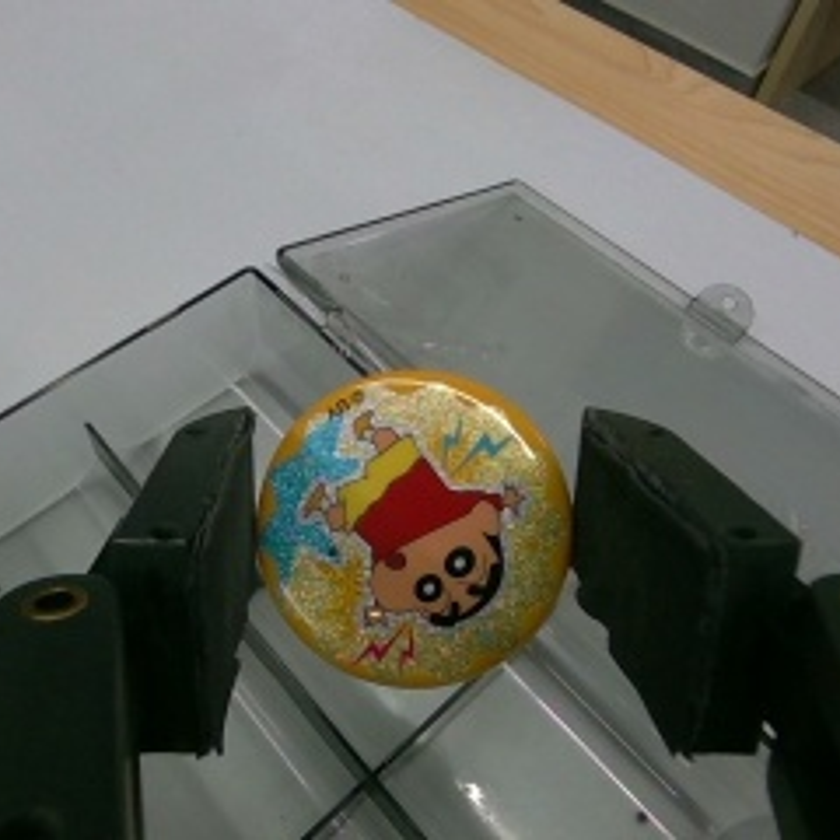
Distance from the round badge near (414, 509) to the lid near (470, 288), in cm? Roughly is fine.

18

